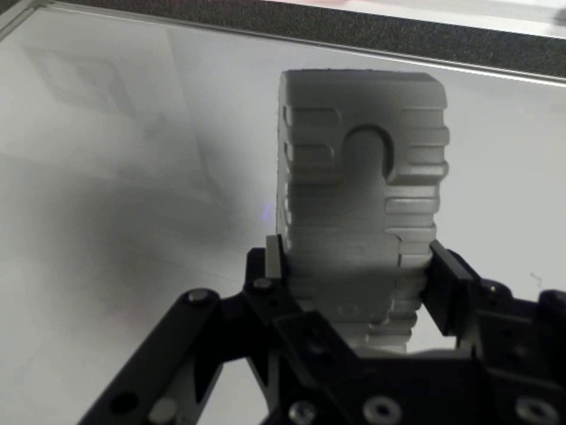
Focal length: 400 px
depth of the grey eraser @ [364, 204]: 0.14 m
farther object (point [564, 153] | point [228, 234]): point [564, 153]
Euclidean distance the grey eraser @ [364, 204] to point [228, 234]: 0.36 m
